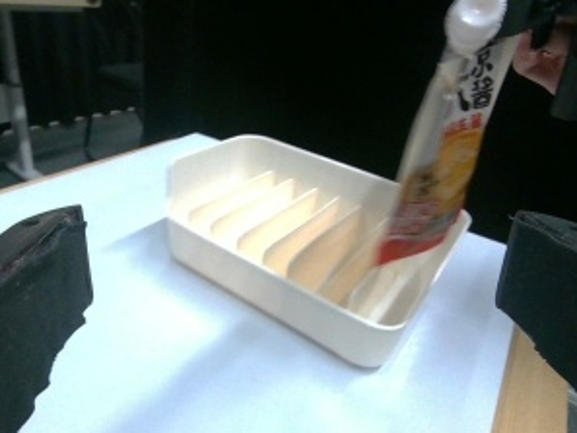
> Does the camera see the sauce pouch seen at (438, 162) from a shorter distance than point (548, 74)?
yep
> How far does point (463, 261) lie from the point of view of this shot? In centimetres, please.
Estimated at 46.9 centimetres.
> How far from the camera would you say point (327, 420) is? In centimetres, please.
About 27.3 centimetres.
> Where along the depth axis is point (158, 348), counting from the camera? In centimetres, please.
Roughly 29.8 centimetres.
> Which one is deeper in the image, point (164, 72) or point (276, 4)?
Point (164, 72).
